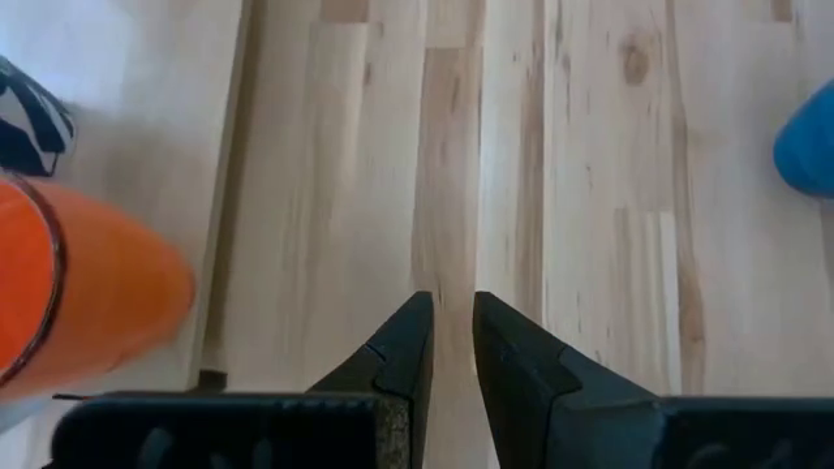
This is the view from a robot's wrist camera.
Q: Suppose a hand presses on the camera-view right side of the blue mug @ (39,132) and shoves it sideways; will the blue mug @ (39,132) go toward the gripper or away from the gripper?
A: away from the gripper
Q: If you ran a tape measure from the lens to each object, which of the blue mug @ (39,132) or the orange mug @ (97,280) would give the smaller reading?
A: the orange mug
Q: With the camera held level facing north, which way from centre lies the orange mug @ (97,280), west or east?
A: west
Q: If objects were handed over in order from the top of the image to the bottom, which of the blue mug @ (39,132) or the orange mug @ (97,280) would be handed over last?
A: the orange mug
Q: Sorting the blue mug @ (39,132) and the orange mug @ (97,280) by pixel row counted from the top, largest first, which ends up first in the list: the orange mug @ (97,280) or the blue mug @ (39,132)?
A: the orange mug
